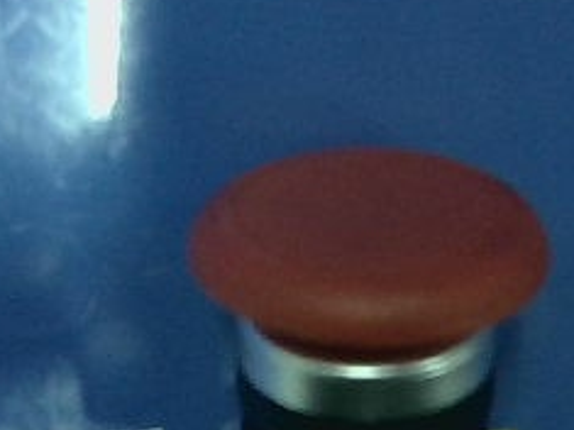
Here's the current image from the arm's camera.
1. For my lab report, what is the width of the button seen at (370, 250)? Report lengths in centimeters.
4.3 cm
